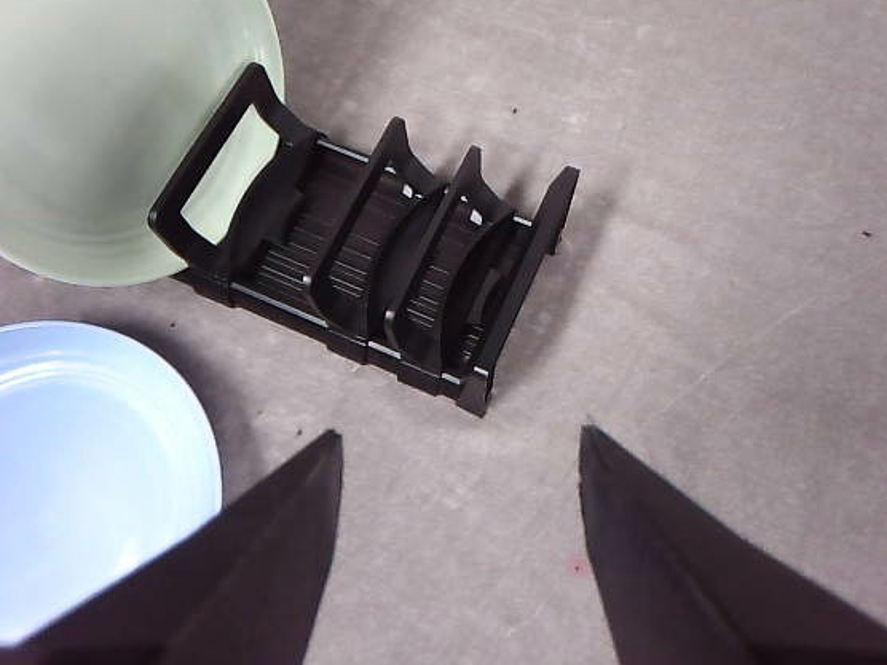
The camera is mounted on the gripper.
the blue plate @ (47, 458) left-right offset from the gripper axis = Left by 8.4 inches
claw alignment to the green plate @ (80, 75) = Left by 7.1 inches, up by 1.5 inches
fingertip plane to the blue plate @ (47, 458) = 8.3 inches
the blue plate @ (47, 458) vertical displacement from fingertip boresight, wrist camera = Down by 5.9 inches
